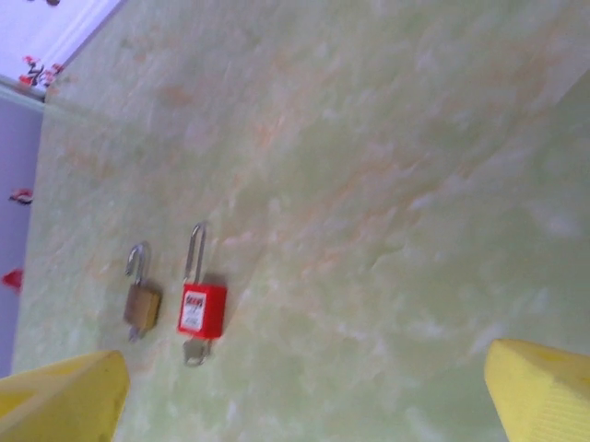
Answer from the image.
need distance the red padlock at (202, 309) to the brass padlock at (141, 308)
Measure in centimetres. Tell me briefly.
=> Approximately 10 centimetres.
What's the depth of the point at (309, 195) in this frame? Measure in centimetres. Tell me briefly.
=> 29 centimetres.
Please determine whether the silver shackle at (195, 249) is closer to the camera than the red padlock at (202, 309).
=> no
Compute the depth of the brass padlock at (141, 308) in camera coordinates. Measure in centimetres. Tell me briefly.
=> Around 37 centimetres.
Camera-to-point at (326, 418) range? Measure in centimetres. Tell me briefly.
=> Looks like 24 centimetres.
